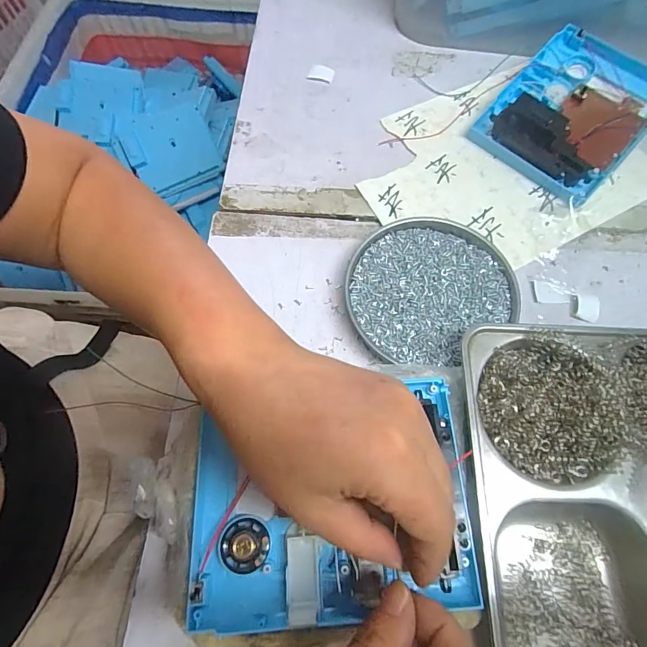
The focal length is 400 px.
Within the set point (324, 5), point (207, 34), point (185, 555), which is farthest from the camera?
point (207, 34)

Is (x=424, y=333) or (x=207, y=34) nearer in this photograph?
(x=424, y=333)

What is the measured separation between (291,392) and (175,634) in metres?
0.200

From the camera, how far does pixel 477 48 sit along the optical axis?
18.47 inches

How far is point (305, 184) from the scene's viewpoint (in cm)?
38.2

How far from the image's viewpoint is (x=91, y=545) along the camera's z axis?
0.323 meters

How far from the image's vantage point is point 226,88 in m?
1.013

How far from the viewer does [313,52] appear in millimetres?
460

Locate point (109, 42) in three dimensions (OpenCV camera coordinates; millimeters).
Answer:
(-549, -723, 1033)

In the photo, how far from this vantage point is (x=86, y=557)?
31.9 cm

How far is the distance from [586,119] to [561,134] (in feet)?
0.225

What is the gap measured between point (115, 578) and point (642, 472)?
381 millimetres

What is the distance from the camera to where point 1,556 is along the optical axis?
11.75 inches

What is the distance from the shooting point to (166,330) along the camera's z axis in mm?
199

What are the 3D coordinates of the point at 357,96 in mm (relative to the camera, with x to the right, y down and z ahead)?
(38, -251, 433)

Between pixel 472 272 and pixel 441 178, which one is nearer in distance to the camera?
pixel 472 272

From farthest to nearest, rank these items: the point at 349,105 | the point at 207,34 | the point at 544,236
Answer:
the point at 207,34 > the point at 349,105 > the point at 544,236

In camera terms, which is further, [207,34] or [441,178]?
[207,34]

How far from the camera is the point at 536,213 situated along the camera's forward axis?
0.365 meters

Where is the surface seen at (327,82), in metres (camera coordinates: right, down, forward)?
(0.006, -0.271, 0.440)

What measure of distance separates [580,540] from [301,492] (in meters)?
0.217

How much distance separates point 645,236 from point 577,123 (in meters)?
0.132

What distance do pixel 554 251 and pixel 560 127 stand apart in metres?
0.112
